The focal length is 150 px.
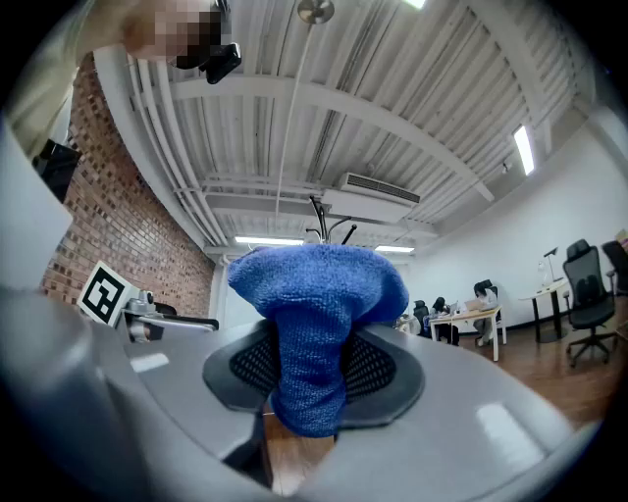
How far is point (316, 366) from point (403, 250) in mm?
3781

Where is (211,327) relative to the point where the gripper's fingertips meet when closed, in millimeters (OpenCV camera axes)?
(-172, 87, 99)

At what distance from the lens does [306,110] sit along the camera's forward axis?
117.9cm

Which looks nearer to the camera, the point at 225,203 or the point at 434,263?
the point at 225,203

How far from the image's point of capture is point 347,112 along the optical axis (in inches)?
40.96

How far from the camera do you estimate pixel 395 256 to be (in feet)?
13.31

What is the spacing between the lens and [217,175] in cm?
170.0

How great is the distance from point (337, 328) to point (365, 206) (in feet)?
7.64

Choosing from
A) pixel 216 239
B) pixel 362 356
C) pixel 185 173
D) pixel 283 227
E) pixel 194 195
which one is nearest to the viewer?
pixel 362 356

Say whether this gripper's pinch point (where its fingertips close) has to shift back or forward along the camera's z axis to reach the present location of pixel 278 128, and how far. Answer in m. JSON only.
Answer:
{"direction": "forward", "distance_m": 1.234}

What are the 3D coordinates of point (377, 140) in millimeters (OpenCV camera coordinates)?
(749, -1286, 1496)

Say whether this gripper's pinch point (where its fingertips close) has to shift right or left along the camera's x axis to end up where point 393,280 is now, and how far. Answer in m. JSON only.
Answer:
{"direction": "right", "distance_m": 0.055}

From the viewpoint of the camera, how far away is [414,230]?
3.00m

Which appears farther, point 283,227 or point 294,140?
point 283,227

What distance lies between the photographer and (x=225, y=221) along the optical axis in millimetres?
2808

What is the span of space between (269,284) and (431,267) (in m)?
4.58

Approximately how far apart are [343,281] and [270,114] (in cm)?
184.2

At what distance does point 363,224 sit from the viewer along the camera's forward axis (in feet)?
8.87

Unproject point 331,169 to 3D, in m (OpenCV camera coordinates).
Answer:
(0.215, -1.063, 1.889)

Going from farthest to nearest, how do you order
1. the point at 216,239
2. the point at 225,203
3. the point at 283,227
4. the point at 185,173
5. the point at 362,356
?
1. the point at 283,227
2. the point at 216,239
3. the point at 225,203
4. the point at 185,173
5. the point at 362,356

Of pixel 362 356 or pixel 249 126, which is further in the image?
pixel 249 126

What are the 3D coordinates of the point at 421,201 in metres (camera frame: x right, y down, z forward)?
(2.104, -0.898, 2.513)

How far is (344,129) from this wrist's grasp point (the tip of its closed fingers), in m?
1.90

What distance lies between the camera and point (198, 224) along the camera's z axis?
205.5cm

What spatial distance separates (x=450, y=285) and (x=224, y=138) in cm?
502.1

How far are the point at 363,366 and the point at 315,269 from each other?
0.06 meters

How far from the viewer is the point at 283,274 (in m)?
0.07
